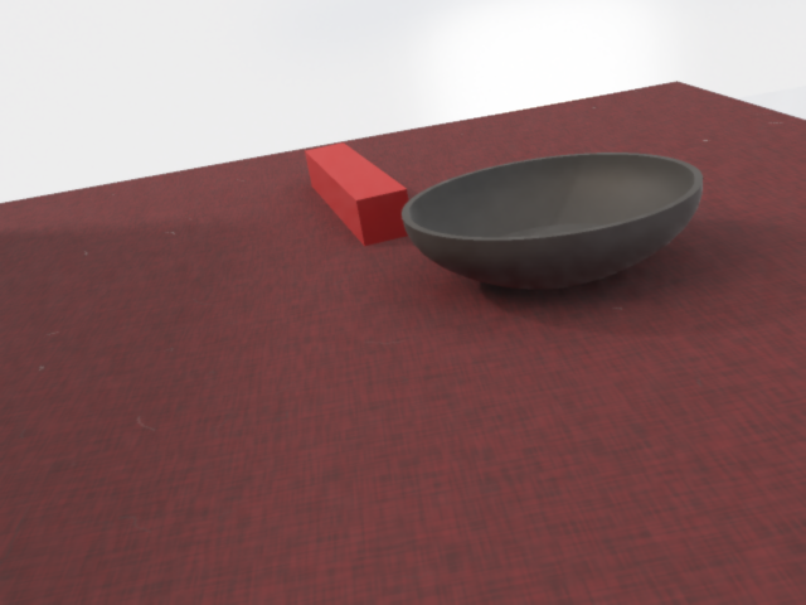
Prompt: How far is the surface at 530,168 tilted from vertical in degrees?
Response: 10

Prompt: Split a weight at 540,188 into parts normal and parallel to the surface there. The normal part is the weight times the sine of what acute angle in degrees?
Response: 35

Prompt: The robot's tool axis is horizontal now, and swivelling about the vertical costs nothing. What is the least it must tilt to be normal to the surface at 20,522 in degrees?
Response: 90

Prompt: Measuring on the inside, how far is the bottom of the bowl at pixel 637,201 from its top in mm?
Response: 27

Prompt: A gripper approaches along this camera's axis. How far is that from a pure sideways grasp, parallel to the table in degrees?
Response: 21

